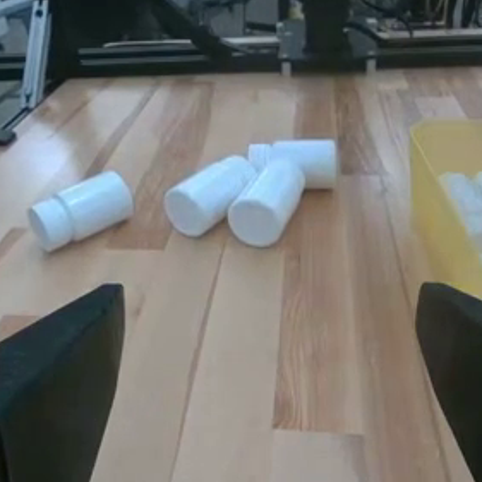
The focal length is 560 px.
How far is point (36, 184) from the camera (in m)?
0.509
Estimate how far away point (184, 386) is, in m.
0.297
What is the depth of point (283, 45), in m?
0.728
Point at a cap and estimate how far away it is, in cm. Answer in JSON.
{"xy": [52, 223], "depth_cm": 39.5}
